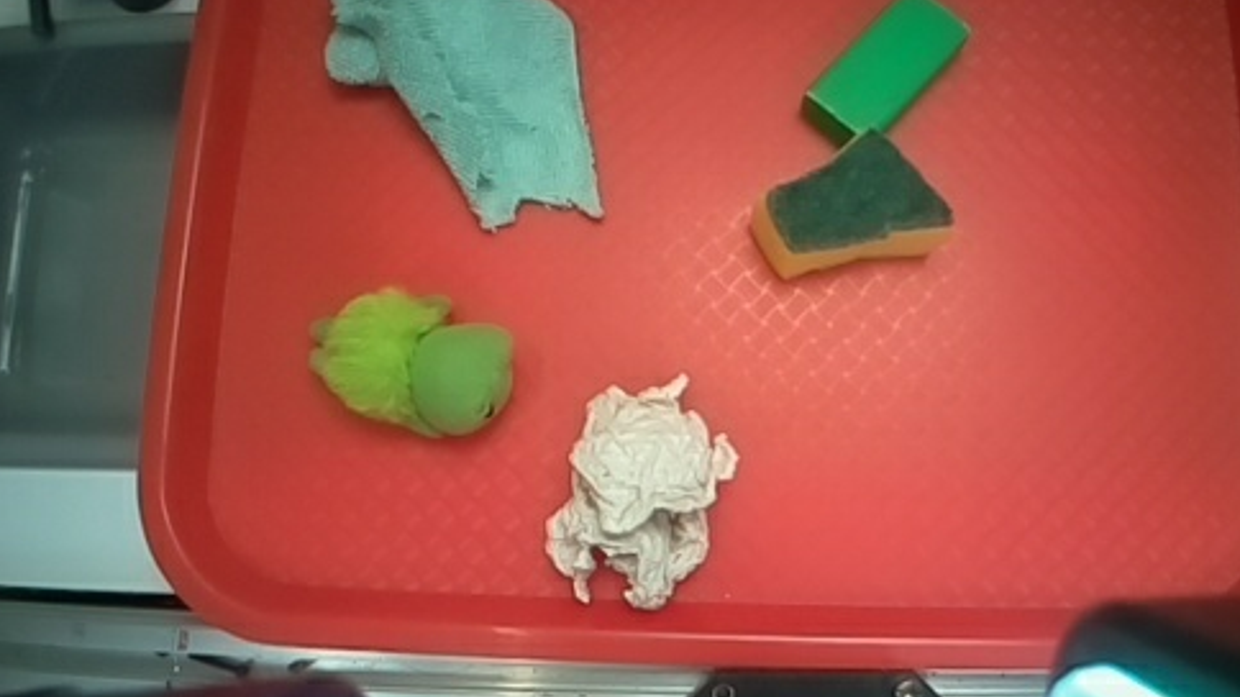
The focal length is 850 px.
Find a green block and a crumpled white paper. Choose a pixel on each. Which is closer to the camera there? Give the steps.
Green block: at (885, 60), depth ≈ 28.6 cm
Crumpled white paper: at (639, 490), depth ≈ 25.2 cm
Depths: 25.2 < 28.6
Closer: crumpled white paper
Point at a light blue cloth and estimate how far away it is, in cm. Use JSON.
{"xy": [470, 75], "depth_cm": 28.7}
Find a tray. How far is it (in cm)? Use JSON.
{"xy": [1087, 508], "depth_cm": 28.0}
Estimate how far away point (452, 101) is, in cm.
28.7
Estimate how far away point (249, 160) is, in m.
0.30
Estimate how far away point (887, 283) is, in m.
0.29
